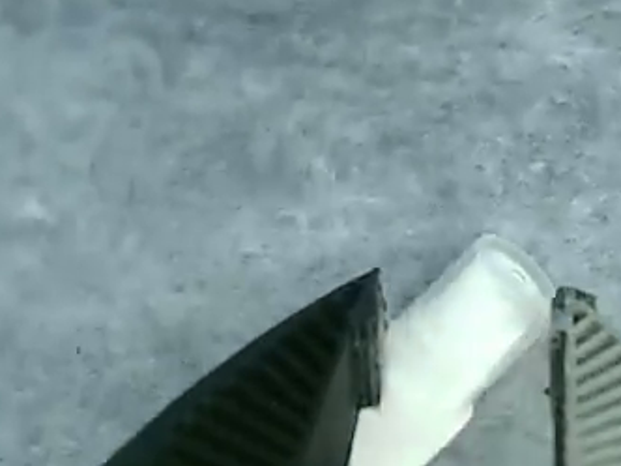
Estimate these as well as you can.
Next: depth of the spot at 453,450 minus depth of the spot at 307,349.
Subtracting the depth of the spot at 307,349 from that of the spot at 453,450 gives 47 millimetres.

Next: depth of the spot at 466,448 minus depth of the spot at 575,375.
Subtracting the depth of the spot at 575,375 from that of the spot at 466,448 gives 56 millimetres.

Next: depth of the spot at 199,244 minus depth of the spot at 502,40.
Subtracting the depth of the spot at 502,40 from that of the spot at 199,244 gives 27 millimetres.

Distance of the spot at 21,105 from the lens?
The camera's distance to the spot at 21,105 comes out to 133 millimetres.

